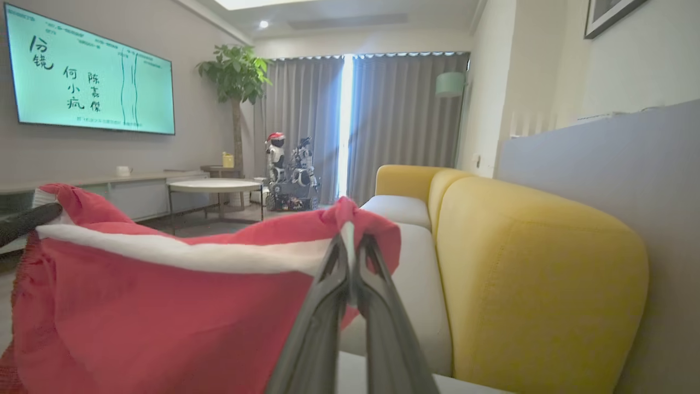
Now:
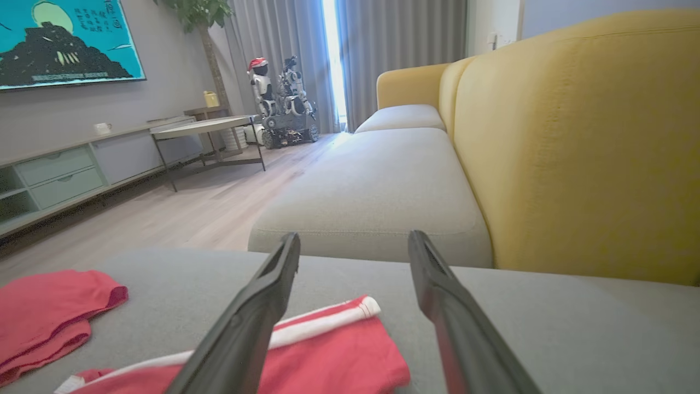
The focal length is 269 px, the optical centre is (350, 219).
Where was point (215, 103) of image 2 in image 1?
[231, 164]
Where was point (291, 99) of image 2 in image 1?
[299, 172]
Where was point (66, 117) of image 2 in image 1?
[94, 156]
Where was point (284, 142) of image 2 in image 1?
[285, 207]
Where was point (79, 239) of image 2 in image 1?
hidden
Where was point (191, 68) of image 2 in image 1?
[217, 131]
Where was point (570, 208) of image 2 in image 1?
[506, 335]
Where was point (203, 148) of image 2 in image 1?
[209, 200]
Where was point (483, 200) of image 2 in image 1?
[450, 309]
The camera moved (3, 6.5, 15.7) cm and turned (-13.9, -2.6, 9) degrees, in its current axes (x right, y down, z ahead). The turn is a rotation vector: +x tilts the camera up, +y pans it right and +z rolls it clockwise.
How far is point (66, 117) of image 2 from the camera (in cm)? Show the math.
In image 1: (94, 156)
Lens distortion: too large to triangulate
Depth: about 187.6 cm
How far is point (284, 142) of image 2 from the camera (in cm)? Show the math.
In image 1: (285, 207)
Lens distortion: small
Without the rotation = (285, 207) rotated by (13.9, 2.6, -9) degrees = (289, 150)
Disparity in y = 150 - 142 = 8 px, too small to triangulate
Depth: about 329.4 cm
